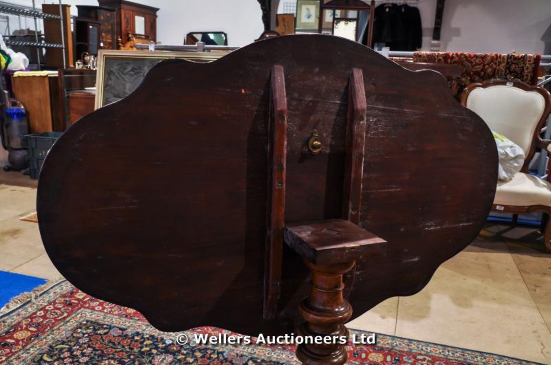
Q1. Find the distance between the plastic crate at pixel (39, 150) and the wooden batten at pixel (274, 190).
[a] 12.1 m
[b] 1.9 m
[c] 6.5 m
[d] 3.5 m
A1. [d]

Q2. How long is the wooden batten at pixel (274, 190) in reality?
[a] 0.7 m
[b] 1.3 m
A2. [a]

Q3. More than 0.068 m wide: is that true of the wooden batten at pixel (274, 190)?
[a] No
[b] Yes
A3. [a]

